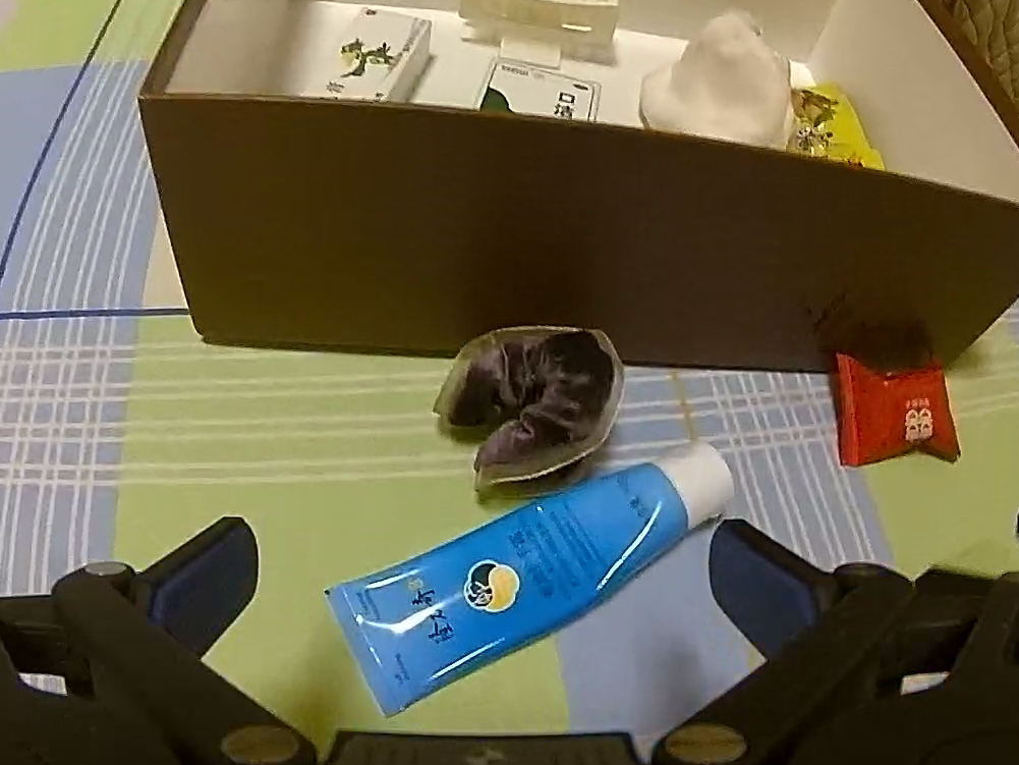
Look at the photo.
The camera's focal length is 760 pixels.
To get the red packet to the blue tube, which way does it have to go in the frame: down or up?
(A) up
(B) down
B
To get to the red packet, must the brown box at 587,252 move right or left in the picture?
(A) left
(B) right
B
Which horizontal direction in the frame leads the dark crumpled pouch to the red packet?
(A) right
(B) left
A
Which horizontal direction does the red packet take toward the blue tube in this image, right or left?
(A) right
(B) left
B
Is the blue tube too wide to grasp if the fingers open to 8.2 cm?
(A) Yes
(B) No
B
